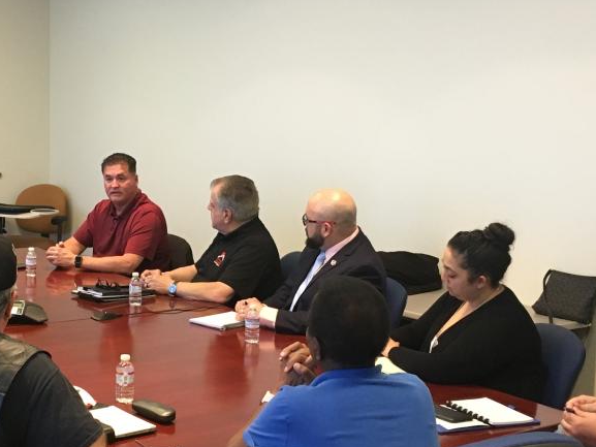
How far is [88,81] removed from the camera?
7.67m

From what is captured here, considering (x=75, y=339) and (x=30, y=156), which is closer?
(x=75, y=339)

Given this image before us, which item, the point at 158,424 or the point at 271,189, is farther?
the point at 271,189

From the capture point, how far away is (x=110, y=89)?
747cm

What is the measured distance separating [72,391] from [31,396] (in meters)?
0.11

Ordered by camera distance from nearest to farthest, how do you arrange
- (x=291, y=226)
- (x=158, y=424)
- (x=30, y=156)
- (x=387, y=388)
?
(x=387, y=388) → (x=158, y=424) → (x=291, y=226) → (x=30, y=156)

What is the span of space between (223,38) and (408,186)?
75.7 inches

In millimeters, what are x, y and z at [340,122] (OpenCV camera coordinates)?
(243, -597, 5687)

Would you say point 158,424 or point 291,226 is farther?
point 291,226

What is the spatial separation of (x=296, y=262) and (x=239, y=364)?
4.75 feet

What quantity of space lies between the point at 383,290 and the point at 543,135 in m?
1.41

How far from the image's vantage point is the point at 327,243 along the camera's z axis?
12.8ft

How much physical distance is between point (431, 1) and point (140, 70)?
272 centimetres

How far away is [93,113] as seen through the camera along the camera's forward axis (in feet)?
25.1

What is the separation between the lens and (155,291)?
4315 millimetres

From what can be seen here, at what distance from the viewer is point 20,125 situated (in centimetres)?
794

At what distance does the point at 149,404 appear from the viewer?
2.55 m

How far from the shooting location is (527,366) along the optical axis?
3.11 metres

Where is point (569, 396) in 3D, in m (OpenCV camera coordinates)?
(0.86, 0.55, 3.11)

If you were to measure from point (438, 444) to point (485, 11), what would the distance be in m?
3.31

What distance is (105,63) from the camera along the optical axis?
24.5 feet

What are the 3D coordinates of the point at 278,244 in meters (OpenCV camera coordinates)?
(-0.13, 0.13, 6.16)

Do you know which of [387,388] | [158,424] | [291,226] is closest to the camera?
[387,388]
